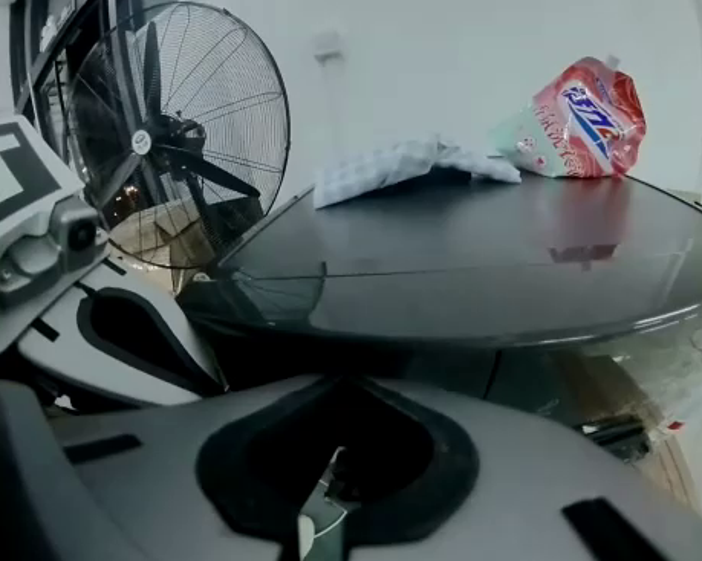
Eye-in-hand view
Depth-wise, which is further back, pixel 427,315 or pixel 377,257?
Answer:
Pixel 377,257.
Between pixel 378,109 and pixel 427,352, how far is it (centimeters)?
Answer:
Around 77.2cm.
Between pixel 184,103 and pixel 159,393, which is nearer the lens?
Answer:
Pixel 159,393.
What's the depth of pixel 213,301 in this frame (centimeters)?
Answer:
Around 14.7cm.
